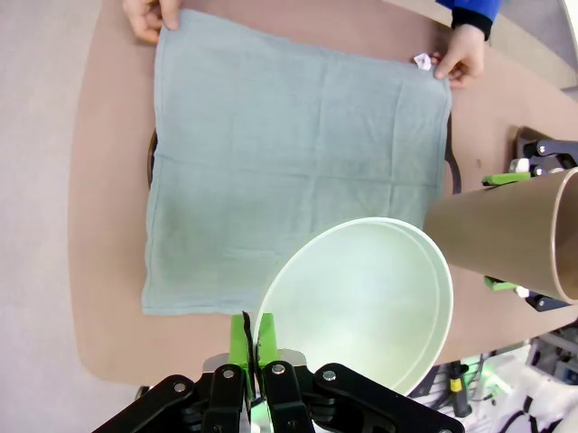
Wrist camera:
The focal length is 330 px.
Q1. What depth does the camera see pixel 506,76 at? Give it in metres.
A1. 0.48 metres

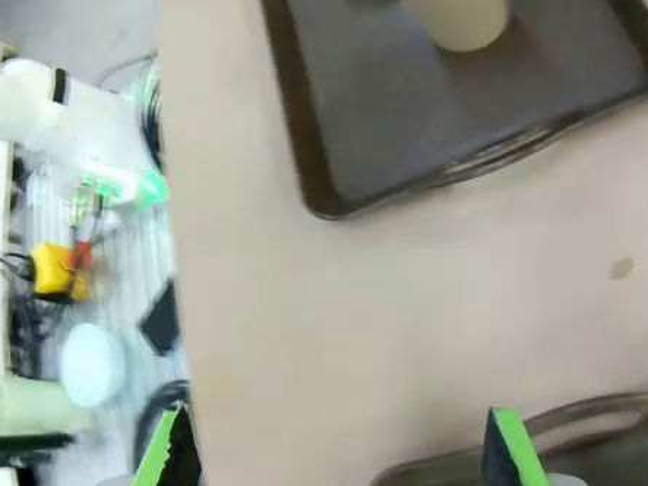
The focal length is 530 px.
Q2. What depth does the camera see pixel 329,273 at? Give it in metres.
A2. 0.40 metres

